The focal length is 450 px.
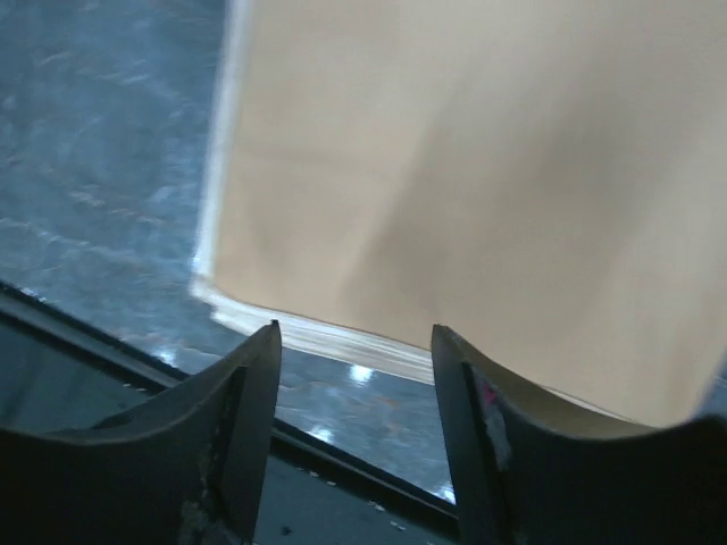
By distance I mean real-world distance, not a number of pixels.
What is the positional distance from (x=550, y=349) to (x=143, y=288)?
0.680 ft

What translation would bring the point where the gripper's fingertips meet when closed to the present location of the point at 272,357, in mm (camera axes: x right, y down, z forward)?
(-25, 4, -16)

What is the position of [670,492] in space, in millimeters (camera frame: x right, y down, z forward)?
(28, 20, 40)

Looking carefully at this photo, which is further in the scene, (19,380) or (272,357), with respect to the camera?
(19,380)

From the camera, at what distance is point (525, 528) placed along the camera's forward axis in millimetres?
70

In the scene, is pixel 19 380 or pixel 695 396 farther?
pixel 19 380

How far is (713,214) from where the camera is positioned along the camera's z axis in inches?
7.70

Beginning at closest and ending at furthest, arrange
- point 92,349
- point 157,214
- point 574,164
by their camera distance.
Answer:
point 574,164 < point 157,214 < point 92,349

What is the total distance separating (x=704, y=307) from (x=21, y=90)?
0.33 metres

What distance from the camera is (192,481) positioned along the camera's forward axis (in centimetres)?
7.1

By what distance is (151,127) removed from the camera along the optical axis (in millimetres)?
200

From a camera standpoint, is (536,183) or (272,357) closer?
(272,357)

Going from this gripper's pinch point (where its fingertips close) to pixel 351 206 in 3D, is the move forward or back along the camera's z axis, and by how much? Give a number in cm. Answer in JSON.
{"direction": "forward", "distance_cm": 5.5}

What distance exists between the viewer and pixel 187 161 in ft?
0.67

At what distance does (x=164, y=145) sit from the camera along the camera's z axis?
202 millimetres

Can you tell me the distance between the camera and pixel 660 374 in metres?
0.22

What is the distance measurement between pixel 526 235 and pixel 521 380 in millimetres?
121

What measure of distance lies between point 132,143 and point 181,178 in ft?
0.09

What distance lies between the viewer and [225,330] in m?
0.23

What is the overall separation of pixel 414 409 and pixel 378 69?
0.17 meters

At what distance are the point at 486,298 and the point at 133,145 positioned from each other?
0.590 feet

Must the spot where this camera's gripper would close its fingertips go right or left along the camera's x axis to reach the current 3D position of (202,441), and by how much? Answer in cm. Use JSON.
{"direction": "left", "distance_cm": 2.5}

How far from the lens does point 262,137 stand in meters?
0.20

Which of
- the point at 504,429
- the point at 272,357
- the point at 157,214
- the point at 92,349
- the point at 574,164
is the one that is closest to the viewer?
the point at 504,429

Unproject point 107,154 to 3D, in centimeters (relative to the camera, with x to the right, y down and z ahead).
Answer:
(-11.8, -5.5, 20.5)

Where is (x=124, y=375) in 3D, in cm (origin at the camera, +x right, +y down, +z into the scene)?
(-13.1, 5.6, 24.3)

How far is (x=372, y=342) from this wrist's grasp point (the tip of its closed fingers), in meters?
0.08
